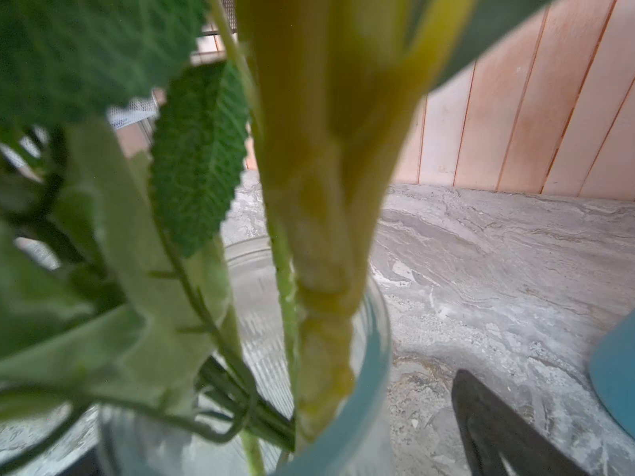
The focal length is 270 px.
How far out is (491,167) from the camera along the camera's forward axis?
0.46 m

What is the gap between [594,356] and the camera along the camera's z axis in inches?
8.59

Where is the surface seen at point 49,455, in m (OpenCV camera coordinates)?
(-0.233, 0.177, 0.235)

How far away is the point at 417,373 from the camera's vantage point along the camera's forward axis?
9.63 inches

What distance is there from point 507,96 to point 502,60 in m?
0.05

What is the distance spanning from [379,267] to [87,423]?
33.3 cm

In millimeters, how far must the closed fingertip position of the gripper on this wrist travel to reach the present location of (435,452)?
172

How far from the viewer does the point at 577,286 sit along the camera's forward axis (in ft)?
0.95

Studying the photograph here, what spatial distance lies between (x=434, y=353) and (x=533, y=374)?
80 mm

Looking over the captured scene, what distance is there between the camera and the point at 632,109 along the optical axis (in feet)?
1.17

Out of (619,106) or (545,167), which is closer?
(619,106)

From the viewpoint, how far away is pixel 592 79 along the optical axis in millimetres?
357

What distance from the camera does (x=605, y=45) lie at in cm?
33.5

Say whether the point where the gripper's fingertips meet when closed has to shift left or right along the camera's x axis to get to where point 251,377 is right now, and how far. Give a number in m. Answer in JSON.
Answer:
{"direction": "left", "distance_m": 0.022}

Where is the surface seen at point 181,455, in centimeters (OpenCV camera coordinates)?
(-4.4, 6.6, 8.7)

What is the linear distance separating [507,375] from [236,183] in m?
0.28

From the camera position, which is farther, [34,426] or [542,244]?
[542,244]

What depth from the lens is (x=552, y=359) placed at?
0.24 meters

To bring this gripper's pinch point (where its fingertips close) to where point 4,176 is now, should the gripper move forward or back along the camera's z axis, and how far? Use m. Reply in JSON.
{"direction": "back", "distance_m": 0.051}

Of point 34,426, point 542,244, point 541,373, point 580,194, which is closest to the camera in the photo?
point 541,373

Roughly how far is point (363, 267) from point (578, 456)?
0.25 metres

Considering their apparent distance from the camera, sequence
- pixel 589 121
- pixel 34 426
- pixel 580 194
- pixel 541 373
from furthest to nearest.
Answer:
1. pixel 580 194
2. pixel 589 121
3. pixel 34 426
4. pixel 541 373

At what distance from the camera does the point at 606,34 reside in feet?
1.09

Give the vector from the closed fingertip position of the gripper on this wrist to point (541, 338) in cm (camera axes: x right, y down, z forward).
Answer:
(21.4, 4.1, 15.7)

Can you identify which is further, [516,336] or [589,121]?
[589,121]

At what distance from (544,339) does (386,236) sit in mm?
204

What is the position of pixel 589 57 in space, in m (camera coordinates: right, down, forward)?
(0.362, -0.226, 0.347)
